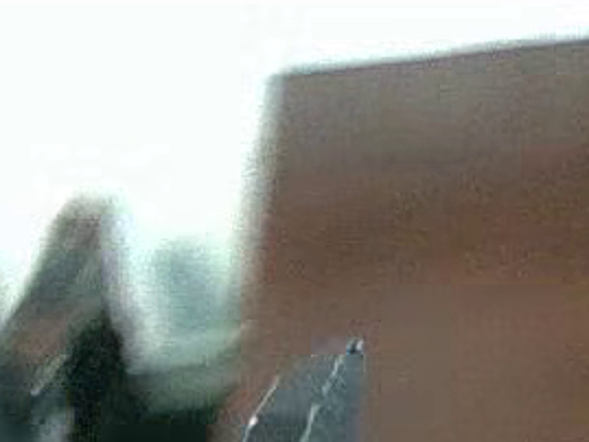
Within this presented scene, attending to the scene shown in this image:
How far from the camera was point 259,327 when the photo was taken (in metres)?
0.392

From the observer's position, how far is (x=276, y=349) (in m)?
0.378

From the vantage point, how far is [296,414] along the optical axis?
8.8cm

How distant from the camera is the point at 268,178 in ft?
1.653

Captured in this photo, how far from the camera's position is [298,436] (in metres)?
0.085

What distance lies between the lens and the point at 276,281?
42.2 cm

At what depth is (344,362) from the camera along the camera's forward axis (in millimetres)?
102
